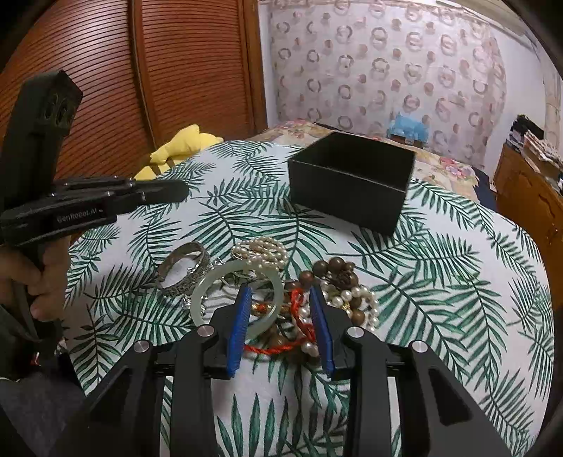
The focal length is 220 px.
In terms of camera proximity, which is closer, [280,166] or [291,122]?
[280,166]

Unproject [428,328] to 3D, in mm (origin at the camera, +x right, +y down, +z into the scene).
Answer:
(118, 73, 132)

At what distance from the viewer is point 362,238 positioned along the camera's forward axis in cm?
20.9

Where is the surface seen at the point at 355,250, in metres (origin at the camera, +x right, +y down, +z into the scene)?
(0.072, 0.013, 0.199)

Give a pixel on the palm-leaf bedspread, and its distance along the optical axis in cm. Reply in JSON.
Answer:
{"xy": [457, 281], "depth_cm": 15.5}

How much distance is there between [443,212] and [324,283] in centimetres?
21.0

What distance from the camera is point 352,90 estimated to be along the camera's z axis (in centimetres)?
159.1

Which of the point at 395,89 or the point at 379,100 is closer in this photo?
the point at 395,89

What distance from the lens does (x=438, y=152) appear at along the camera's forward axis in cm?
147.7

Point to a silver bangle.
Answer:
(187, 271)

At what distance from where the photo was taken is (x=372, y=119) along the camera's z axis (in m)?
1.685

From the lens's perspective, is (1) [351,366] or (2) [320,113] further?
(2) [320,113]

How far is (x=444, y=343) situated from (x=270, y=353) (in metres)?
0.137

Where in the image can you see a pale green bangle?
[225,281]

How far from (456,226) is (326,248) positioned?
18.1cm

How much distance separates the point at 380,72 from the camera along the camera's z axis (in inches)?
52.89

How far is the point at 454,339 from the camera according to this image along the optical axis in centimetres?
11.9

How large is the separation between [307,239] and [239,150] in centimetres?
28.5

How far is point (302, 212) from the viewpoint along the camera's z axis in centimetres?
24.6

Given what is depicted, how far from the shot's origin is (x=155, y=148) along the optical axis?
0.826m

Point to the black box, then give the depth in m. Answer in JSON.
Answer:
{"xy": [352, 197], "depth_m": 0.202}

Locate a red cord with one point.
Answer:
(295,302)
